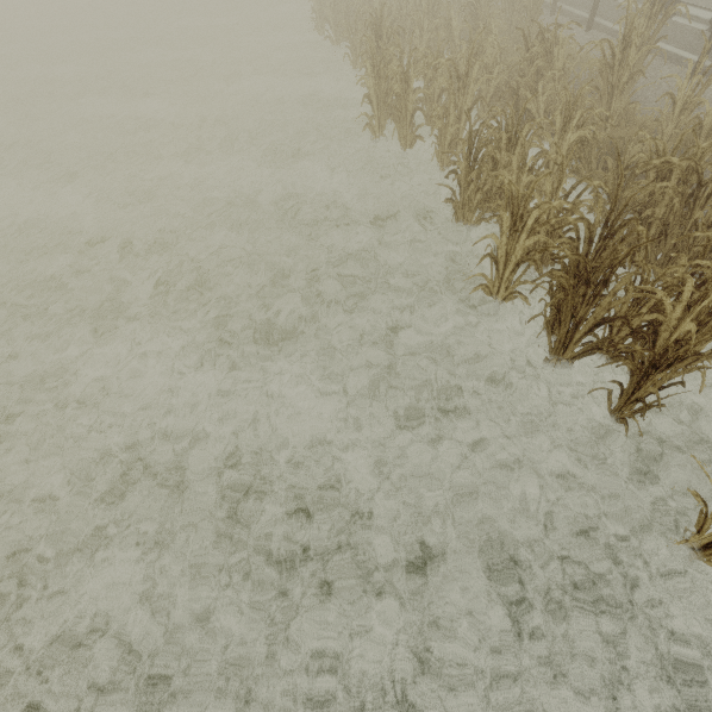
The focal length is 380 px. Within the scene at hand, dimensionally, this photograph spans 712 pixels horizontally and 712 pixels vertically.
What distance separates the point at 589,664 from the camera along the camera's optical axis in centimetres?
294

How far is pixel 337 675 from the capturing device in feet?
10.0

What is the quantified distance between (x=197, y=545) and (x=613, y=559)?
12.6ft

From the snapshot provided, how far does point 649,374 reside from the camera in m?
3.30

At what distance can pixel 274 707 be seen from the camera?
2.98 metres

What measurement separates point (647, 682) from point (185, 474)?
442 centimetres

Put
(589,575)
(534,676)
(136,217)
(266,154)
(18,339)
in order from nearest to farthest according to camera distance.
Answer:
(534,676)
(589,575)
(18,339)
(136,217)
(266,154)

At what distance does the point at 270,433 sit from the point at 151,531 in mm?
1515

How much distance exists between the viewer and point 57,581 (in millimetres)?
3701

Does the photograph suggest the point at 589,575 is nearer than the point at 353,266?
Yes

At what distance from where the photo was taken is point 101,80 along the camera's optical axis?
1398cm

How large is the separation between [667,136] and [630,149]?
717 mm

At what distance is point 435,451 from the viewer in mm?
4082

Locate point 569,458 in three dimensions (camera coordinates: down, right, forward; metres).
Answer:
(1.04, 2.16, 3.89)

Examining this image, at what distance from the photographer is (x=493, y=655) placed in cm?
303

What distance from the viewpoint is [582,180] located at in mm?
4223

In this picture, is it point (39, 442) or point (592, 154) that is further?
point (592, 154)

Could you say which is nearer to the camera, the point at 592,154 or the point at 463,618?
the point at 463,618

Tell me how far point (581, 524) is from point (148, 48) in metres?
22.4

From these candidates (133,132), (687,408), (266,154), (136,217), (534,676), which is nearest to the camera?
(534,676)

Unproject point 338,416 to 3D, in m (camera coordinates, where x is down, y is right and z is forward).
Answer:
(0.70, -0.21, 4.48)

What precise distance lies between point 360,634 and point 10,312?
7.26 metres
